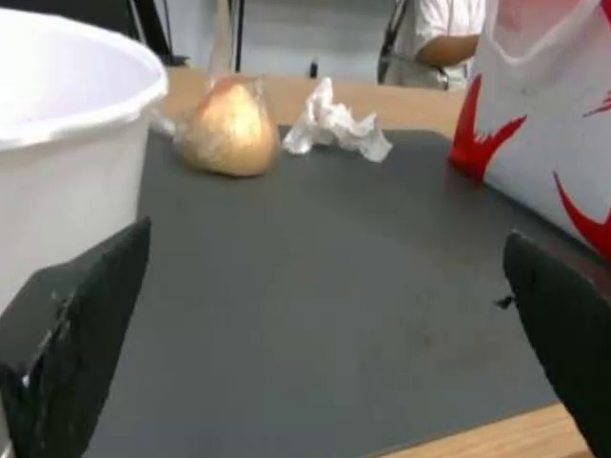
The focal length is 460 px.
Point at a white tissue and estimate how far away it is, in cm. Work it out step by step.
Pixel: (326, 120)
Endpoints: (303, 111), (383, 159)
Size in the image = √((383 − 303)² + (159 − 111)²) = 93 px
Physical size ≈ 9.8 cm
Depth = focal length × physical size / size in the image = 460 × 9.8 / 93 = 48.5 cm
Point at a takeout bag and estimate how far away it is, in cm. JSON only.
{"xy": [602, 118], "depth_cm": 35.9}
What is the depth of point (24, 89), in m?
0.309
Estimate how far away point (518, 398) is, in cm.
24.6
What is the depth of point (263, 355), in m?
0.243
